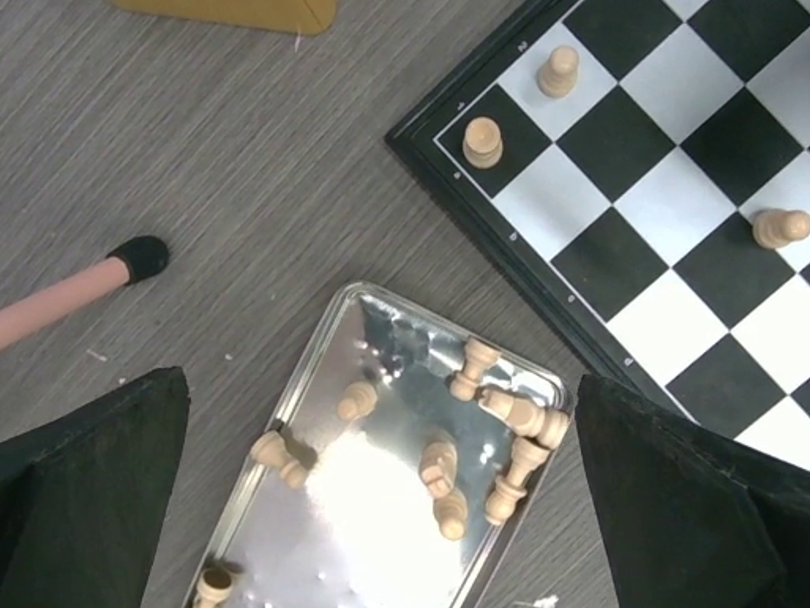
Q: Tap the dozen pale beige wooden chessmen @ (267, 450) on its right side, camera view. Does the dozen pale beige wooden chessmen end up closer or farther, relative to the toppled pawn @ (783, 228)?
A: farther
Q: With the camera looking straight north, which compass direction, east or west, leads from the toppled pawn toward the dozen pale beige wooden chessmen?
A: west
